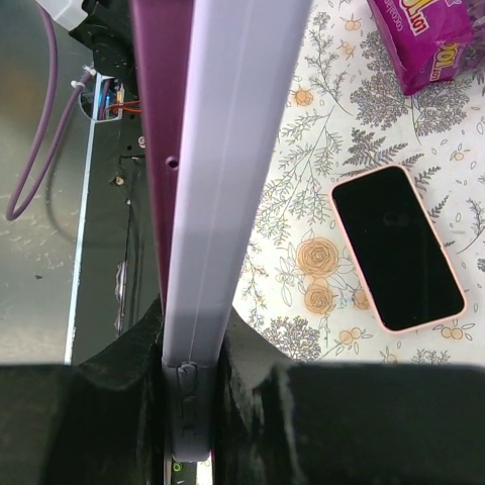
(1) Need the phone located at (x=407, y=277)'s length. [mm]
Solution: approx. 146mm
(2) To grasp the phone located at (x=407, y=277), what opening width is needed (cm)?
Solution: approx. 7.4cm
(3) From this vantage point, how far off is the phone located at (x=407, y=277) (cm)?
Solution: approx. 35.0cm
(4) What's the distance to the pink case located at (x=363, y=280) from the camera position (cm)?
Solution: approx. 36.2cm
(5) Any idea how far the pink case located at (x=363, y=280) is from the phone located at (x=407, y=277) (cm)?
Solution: approx. 3.7cm
